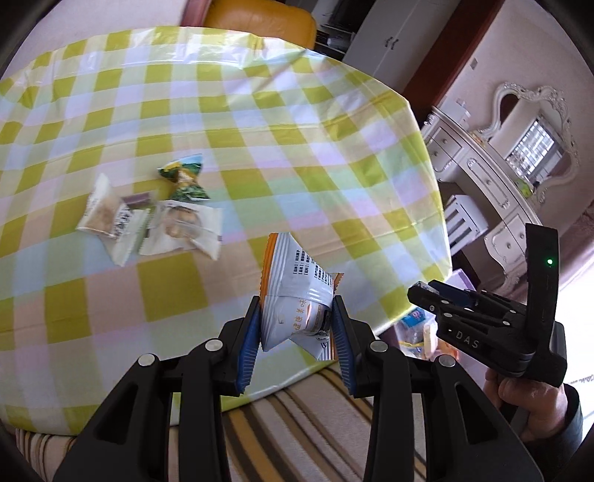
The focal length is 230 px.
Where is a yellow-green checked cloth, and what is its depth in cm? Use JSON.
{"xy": [308, 148], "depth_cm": 37.0}
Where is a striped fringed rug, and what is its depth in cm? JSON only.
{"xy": [308, 432], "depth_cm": 11.8}
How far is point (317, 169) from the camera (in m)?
0.35
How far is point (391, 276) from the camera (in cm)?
27.6
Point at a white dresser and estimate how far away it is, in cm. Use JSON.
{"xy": [452, 148], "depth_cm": 107.0}
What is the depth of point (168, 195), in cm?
22.3
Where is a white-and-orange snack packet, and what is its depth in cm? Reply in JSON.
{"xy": [296, 288], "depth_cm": 10.8}
